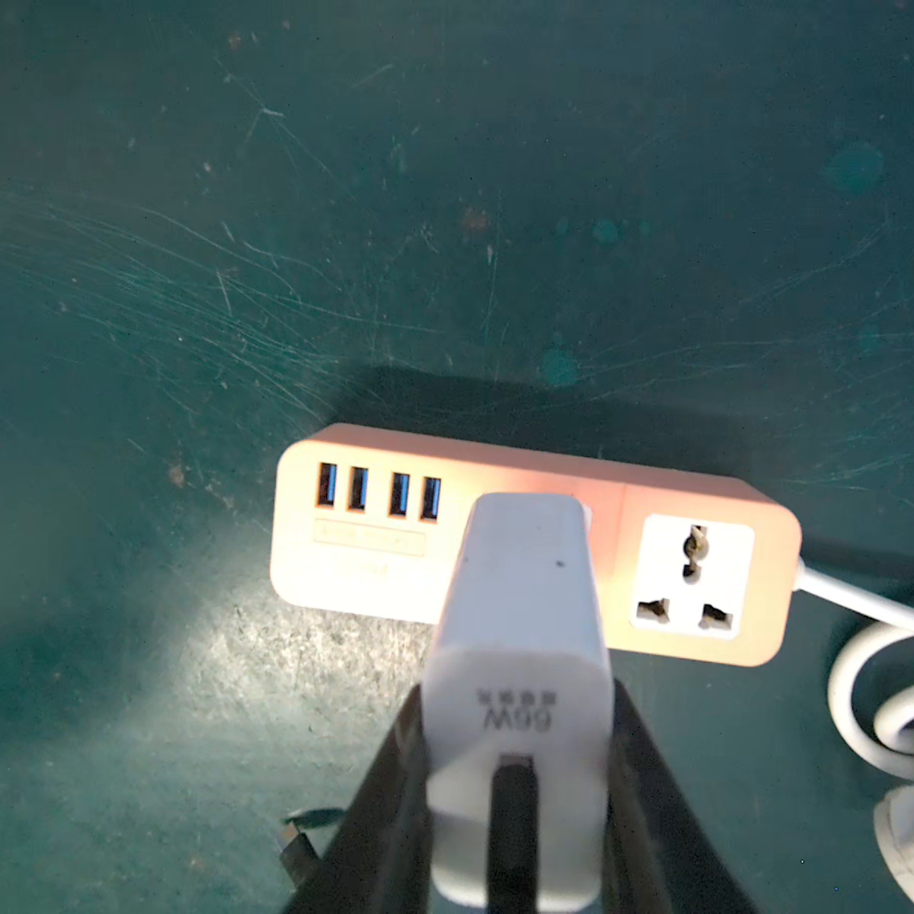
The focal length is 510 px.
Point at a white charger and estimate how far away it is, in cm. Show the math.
Pixel: (518, 633)
Edge pixels: (422, 702), (612, 702)
Span in pixels = 612 - 422 = 190 px
True span ≈ 2.7 cm
Distance from the camera = focal length · true span / span in pixels = 510 · 2.7 / 190 = 7.2 cm
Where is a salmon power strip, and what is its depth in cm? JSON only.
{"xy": [377, 545], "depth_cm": 15.7}
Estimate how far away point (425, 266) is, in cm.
17.7
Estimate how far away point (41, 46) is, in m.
0.171
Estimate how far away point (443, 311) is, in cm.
17.9
